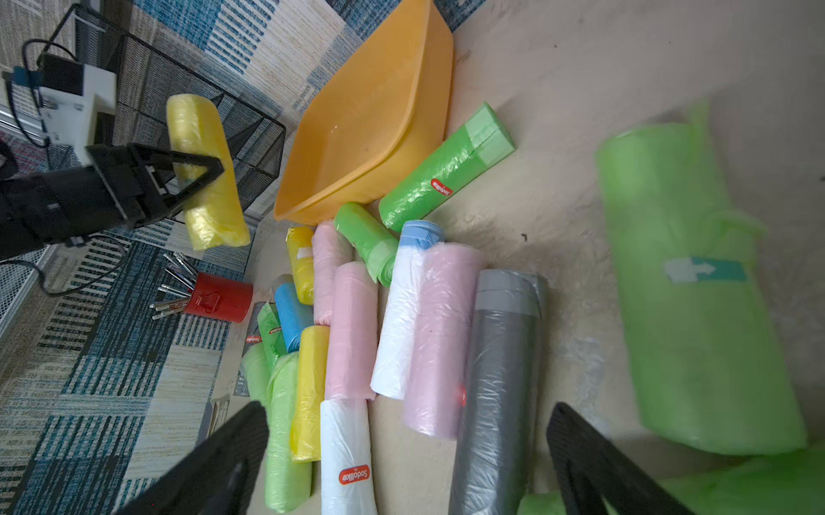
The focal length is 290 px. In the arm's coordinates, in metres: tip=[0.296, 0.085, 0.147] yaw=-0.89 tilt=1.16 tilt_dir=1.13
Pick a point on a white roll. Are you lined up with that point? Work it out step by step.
White roll: at (348, 496)
Where the gripper would land if lowered vertically: (565, 426)
Gap right in the picture ≈ -0.174 m
Gap up in the picture ≈ -0.048 m
Picture right, in the arm's axes = (cos(yaw), sin(yaw)) = (cos(-0.89), sin(-0.89)) = (0.629, -0.777)
Picture up, in the arm's axes = (-sin(yaw), cos(yaw)) = (0.777, 0.629)
Move = gap right × picture right + gap up × picture up = -0.174 × (0.629, -0.777) + (-0.048) × (0.777, 0.629) = (-0.147, 0.105) m
New position = tip + move = (0.296, 0.085) + (-0.147, 0.105) = (0.149, 0.190) m
Distance to move = √((-0.147)² + 0.105²) = 0.181 m
Lined up (within 0.02 m)? 0.181 ≥ 0.02, so no
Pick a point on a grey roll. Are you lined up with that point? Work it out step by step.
Grey roll: at (488, 489)
Where the gripper would land if lowered vertically: (565, 426)
Gap right in the picture ≈ -0.036 m
Gap up in the picture ≈ -0.029 m
Picture right, in the arm's axes = (cos(yaw), sin(yaw)) = (cos(-0.89), sin(-0.89)) = (0.629, -0.777)
Picture up, in the arm's axes = (-sin(yaw), cos(yaw)) = (0.777, 0.629)
Move = gap right × picture right + gap up × picture up = -0.036 × (0.629, -0.777) + (-0.029) × (0.777, 0.629) = (-0.045, 0.010) m
New position = tip + move = (0.296, 0.085) + (-0.045, 0.010) = (0.251, 0.095) m
Distance to move = √((-0.045)² + 0.010²) = 0.046 m
Lined up (within 0.02 m)? 0.046 ≥ 0.02, so no
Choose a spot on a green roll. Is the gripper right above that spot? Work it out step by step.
Green roll: at (479, 143)
Where the gripper would land if lowered vertically: (565, 426)
Gap right in the picture ≈ -0.006 m
Gap up in the picture ≈ 0.203 m
Picture right, in the arm's axes = (cos(yaw), sin(yaw)) = (cos(-0.89), sin(-0.89)) = (0.629, -0.777)
Picture up, in the arm's axes = (-sin(yaw), cos(yaw)) = (0.777, 0.629)
Move = gap right × picture right + gap up × picture up = -0.006 × (0.629, -0.777) + 0.203 × (0.777, 0.629) = (0.154, 0.132) m
New position = tip + move = (0.296, 0.085) + (0.154, 0.132) = (0.450, 0.217) m
Distance to move = √(0.154² + 0.132²) = 0.203 m
Lined up (within 0.02 m)? 0.203 ≥ 0.02, so no
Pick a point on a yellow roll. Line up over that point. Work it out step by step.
Yellow roll: at (305, 437)
Where the gripper would land if lowered vertically: (565, 426)
Gap right in the picture ≈ -0.242 m
Gap up in the picture ≈ -0.008 m
Picture right, in the arm's axes = (cos(yaw), sin(yaw)) = (cos(-0.89), sin(-0.89)) = (0.629, -0.777)
Picture up, in the arm's axes = (-sin(yaw), cos(yaw)) = (0.777, 0.629)
Move = gap right × picture right + gap up × picture up = -0.242 × (0.629, -0.777) + (-0.008) × (0.777, 0.629) = (-0.158, 0.183) m
New position = tip + move = (0.296, 0.085) + (-0.158, 0.183) = (0.138, 0.268) m
Distance to move = √((-0.158)² + 0.183²) = 0.242 m
Lined up before the move (within 0.02 m)? 0.242 ≥ 0.02, so no
